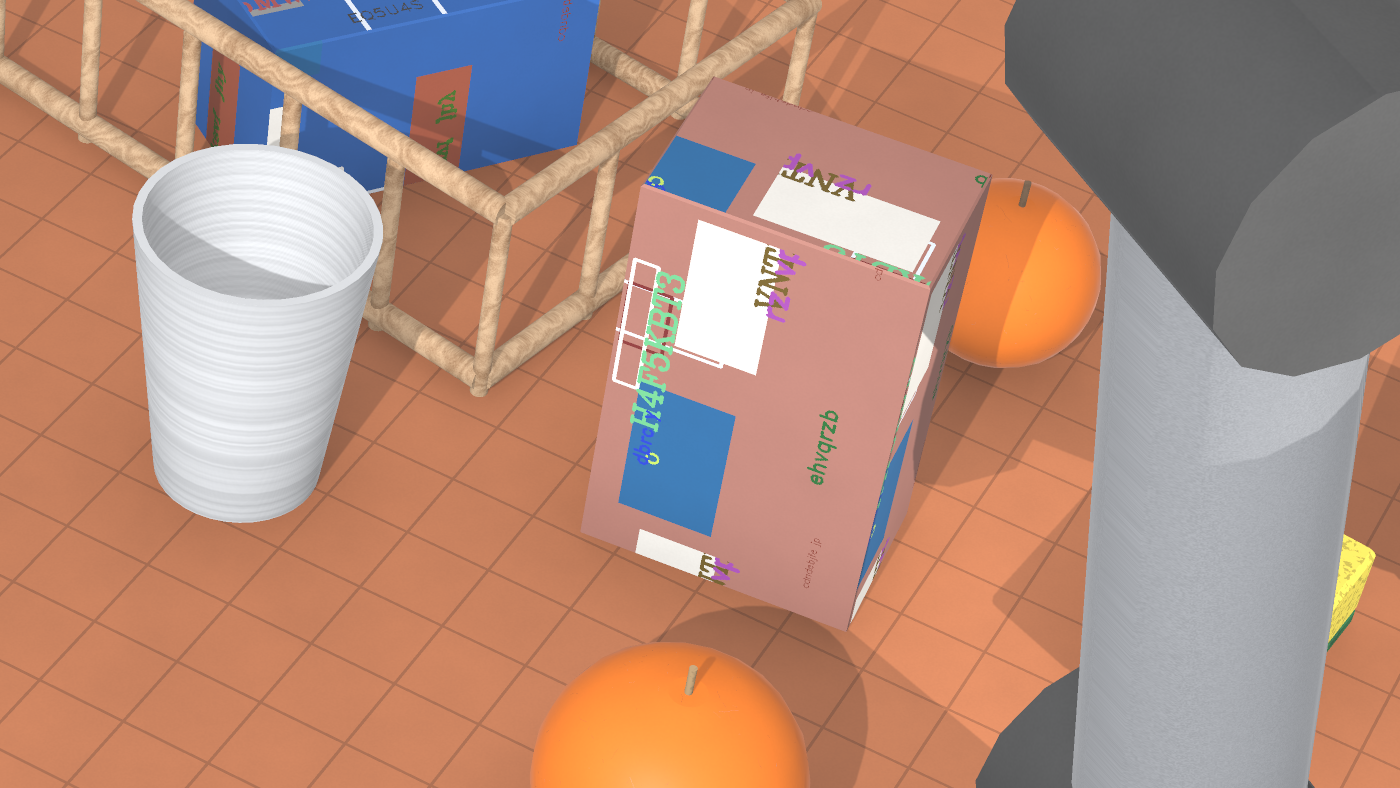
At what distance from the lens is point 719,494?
48.89 inches

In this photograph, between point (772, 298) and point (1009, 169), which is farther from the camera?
point (1009, 169)

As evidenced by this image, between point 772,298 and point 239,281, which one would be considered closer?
point 772,298

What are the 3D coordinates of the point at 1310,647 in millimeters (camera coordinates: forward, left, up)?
(895, -142, -59)

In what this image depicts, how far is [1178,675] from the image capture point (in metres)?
0.889

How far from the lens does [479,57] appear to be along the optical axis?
4.493ft

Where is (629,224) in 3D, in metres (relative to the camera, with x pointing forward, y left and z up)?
(1.397, 0.026, 0.062)

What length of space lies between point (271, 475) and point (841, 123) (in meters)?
0.216

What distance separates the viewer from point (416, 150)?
1.277 meters

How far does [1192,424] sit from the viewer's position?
2.713 ft

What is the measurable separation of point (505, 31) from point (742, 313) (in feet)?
0.722

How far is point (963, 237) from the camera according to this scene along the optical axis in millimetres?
1191

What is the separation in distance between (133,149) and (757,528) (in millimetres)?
286

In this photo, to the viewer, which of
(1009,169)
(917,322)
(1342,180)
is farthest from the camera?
(1009,169)

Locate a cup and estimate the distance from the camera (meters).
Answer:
[245,356], 1.195 meters

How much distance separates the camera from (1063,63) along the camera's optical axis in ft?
2.585

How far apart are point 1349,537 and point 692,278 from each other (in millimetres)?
250

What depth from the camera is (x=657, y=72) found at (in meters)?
1.466
